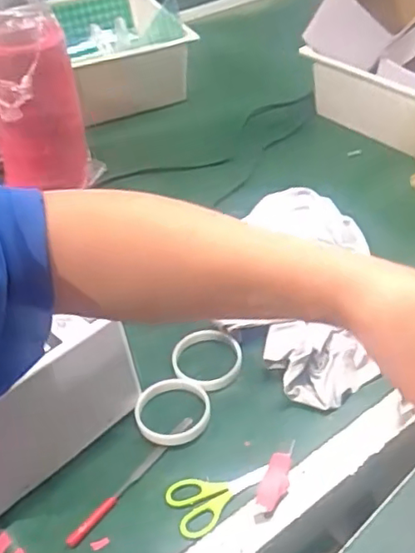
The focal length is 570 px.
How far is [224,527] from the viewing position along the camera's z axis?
54.1cm

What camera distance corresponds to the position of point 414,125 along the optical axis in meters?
0.966

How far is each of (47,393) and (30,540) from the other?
0.150 m

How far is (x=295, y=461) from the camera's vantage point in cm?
58.7

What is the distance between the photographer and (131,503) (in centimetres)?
57.0

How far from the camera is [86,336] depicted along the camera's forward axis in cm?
56.4

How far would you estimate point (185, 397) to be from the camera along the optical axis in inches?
26.11

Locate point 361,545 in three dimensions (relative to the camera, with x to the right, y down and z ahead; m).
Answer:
(0.153, 0.269, 0.521)

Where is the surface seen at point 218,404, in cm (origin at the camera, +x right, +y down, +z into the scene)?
(1.4, 15.5, 66.5)

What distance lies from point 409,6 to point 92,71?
57.4cm

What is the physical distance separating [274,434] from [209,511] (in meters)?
0.112

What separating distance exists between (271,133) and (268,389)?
1.871 feet

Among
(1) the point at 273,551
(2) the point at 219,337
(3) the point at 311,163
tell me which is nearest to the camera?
(1) the point at 273,551

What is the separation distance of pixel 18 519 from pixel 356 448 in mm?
360

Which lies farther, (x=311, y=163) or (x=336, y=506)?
(x=311, y=163)

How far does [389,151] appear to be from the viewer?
1.013 meters

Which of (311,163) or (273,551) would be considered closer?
(273,551)

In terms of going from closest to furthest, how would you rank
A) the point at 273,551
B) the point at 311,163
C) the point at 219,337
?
1. the point at 273,551
2. the point at 219,337
3. the point at 311,163

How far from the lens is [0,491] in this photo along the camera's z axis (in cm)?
56.6

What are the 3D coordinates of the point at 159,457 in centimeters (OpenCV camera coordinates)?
(-5.1, 20.0, 60.7)

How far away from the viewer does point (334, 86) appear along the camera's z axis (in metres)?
1.073

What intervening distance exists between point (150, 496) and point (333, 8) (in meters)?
0.825
